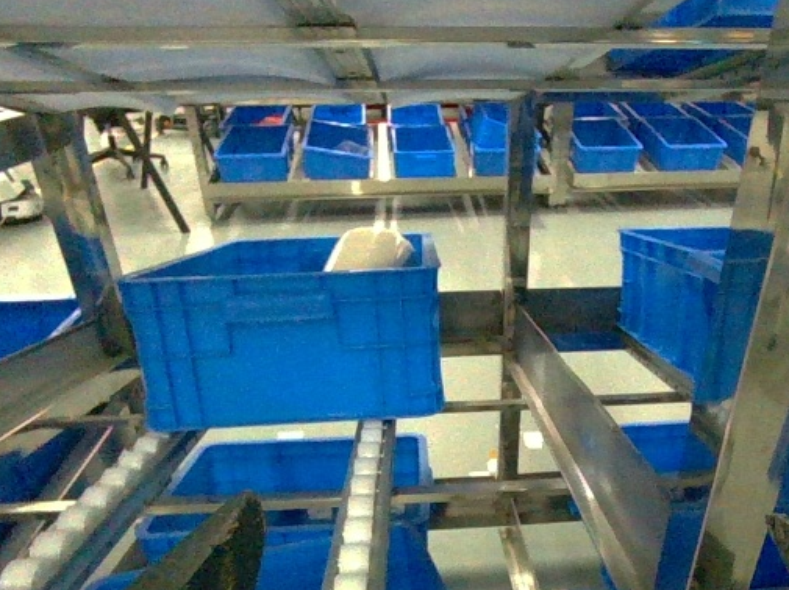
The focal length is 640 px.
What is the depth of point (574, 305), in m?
1.07
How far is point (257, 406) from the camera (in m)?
0.66
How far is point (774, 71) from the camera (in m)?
0.24
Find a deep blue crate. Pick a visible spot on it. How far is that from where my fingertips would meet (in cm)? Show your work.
Where the fingertips would meet: at (533, 518), depth ≈ 10.0 cm
Deep blue crate: at (283, 326), depth ≈ 62.8 cm
Forward = object depth − fingertip depth = 62.8 − 10.0 = 52.8 cm
Right of the fingertips ≈ -20.1 cm
Down from the fingertips ≈ -7.0 cm
Straight-line distance = √(forward² + right² + down²) = √(52.8² + (-20.1)² + (-7.0)²) = 56.9 cm
